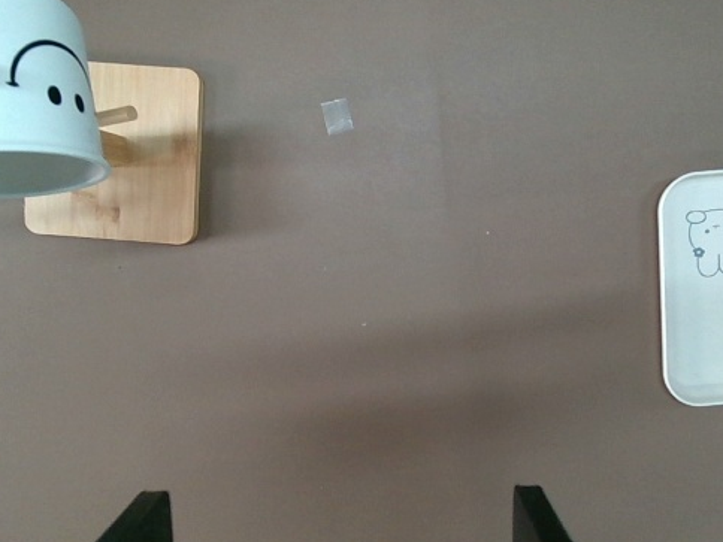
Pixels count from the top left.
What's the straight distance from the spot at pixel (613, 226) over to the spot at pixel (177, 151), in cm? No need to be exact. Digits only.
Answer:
41
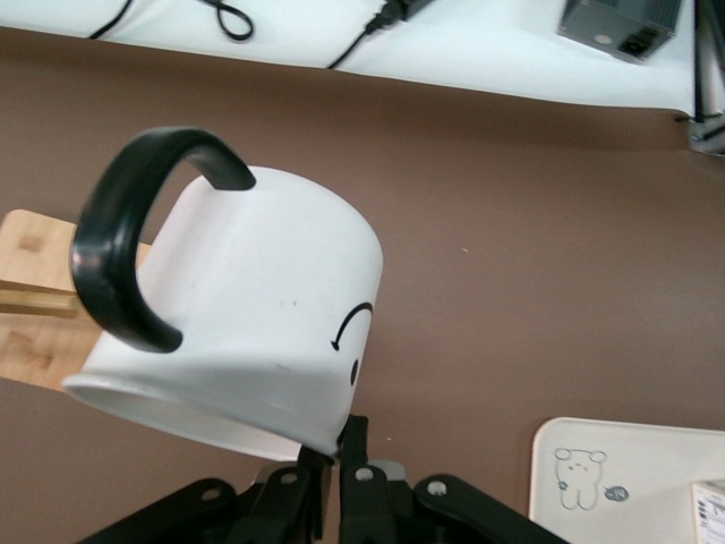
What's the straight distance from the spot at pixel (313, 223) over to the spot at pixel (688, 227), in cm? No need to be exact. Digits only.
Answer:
57
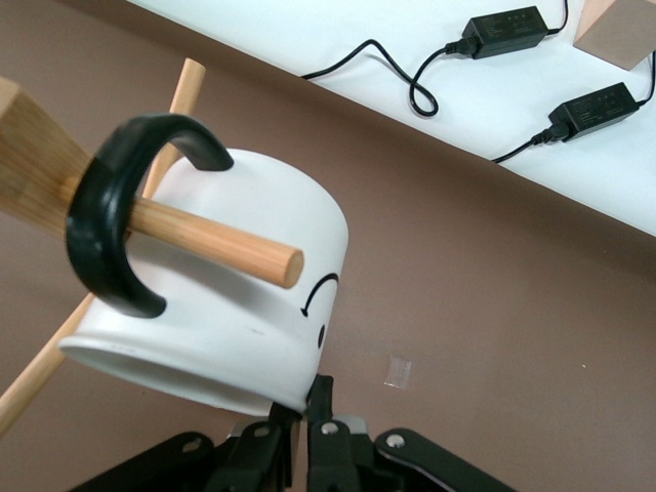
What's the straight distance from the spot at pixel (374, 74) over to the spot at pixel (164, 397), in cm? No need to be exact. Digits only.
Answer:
45
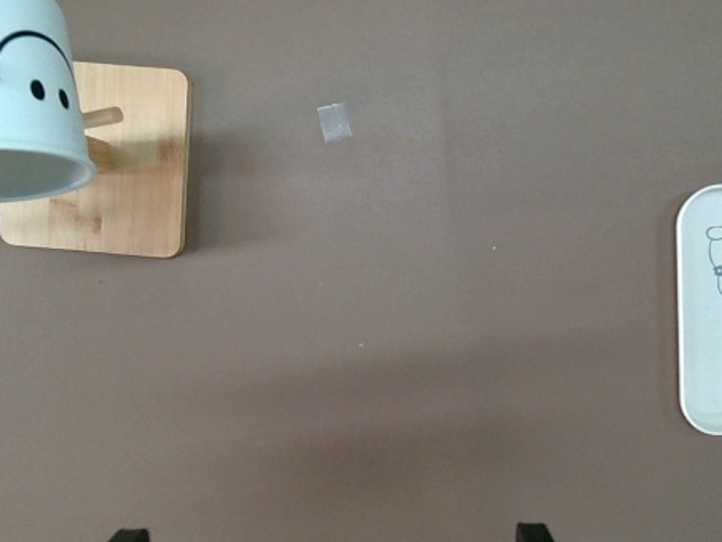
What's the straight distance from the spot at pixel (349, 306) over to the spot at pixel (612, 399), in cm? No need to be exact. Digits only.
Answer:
25
